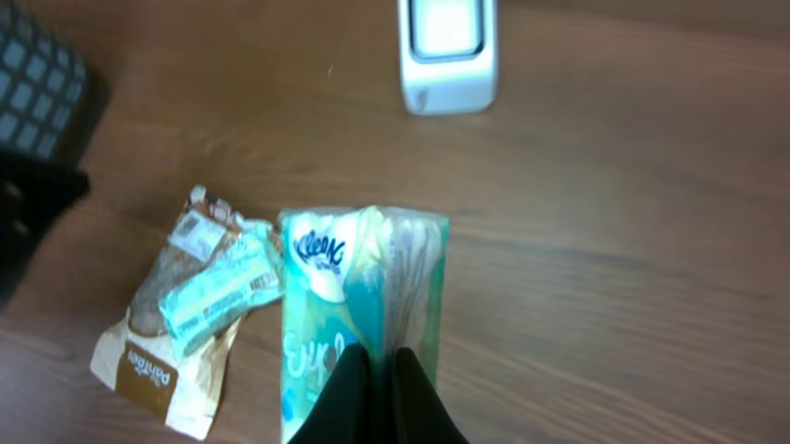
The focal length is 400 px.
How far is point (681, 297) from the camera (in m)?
0.352
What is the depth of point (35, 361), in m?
0.456
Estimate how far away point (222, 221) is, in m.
0.426
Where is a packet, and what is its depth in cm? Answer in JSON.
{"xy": [161, 365], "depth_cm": 39.0}
